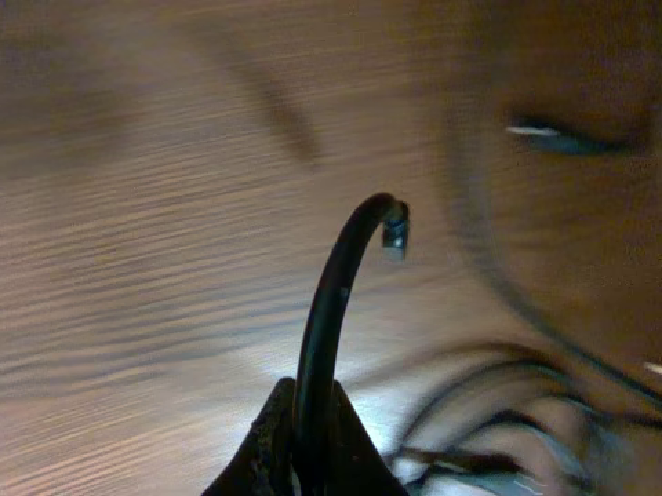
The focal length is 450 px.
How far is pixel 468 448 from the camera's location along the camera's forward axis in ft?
0.78

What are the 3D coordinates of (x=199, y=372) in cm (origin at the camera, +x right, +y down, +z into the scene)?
(-5.5, 5.2, 18.4)

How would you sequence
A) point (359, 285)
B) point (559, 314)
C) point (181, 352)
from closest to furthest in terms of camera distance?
point (181, 352), point (359, 285), point (559, 314)

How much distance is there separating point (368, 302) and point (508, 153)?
4.12 inches

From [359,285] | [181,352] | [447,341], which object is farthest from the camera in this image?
[447,341]

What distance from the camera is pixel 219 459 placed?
0.19 metres

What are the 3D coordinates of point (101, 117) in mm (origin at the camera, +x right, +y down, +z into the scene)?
(-86, -49, 162)

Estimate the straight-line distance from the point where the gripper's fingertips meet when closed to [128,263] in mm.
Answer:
109

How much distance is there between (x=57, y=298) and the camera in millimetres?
162

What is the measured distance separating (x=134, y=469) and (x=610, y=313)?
0.861ft

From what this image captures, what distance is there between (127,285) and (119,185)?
0.128 ft

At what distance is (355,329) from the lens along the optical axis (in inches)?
8.17

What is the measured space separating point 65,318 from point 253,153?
3.80 inches

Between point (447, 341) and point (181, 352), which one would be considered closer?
point (181, 352)

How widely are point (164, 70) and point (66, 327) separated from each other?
0.10m

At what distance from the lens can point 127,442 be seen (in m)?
0.18

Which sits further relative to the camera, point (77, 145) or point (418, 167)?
point (418, 167)

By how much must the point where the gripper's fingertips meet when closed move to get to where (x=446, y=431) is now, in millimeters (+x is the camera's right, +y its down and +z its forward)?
(63, 60, 136)

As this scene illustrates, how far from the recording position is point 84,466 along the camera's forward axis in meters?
0.17

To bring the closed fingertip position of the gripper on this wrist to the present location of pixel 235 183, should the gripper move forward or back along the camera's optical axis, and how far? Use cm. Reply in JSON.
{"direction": "forward", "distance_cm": 8.7}

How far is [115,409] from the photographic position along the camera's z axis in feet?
0.57

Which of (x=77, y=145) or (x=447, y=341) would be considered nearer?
(x=77, y=145)

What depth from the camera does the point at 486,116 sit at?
223 mm

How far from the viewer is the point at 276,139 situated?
0.612ft

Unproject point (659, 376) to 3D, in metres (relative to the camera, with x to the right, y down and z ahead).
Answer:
(0.204, 0.080, 0.286)

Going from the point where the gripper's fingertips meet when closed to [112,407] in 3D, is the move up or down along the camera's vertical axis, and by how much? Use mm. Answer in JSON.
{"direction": "down", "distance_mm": 29}
